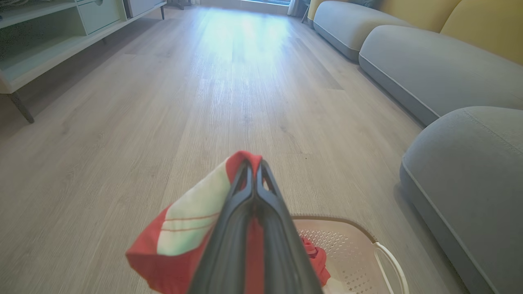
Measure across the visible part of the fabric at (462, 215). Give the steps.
Physical span ≈ 42.0 cm
Edge pixels: (462, 108), (462, 278)
Span in the image = 278 − 108 = 170 px
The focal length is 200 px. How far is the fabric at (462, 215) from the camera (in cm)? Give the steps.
Depth = focal length × physical span / span in the image = 200 × 42.0 / 170 = 49.4 cm
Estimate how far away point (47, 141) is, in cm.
69.8
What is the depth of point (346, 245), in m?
0.443
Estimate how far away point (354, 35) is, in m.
1.639
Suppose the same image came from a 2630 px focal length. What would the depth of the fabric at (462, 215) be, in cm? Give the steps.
Depth = focal length × physical span / span in the image = 2630 × 42.0 / 170 = 649.8 cm
